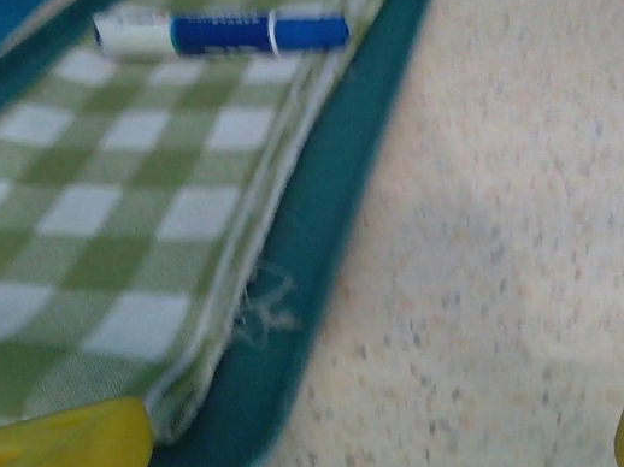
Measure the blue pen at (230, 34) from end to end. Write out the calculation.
Actual span: about 13.2 cm
Opposite edges: (95, 34), (348, 34)
Span in the image = 348 - 95 = 253 px
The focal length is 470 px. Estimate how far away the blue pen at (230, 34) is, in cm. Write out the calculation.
Distance from the camera = focal length * actual span / span in the image = 470 * 13.2 / 253 = 24.5 cm
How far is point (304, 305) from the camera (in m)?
0.146
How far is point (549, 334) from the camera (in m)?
0.139
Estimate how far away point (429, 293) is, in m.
0.152
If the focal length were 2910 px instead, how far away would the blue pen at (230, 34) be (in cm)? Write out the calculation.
Distance from the camera = focal length * actual span / span in the image = 2910 * 13.2 / 253 = 151.8 cm
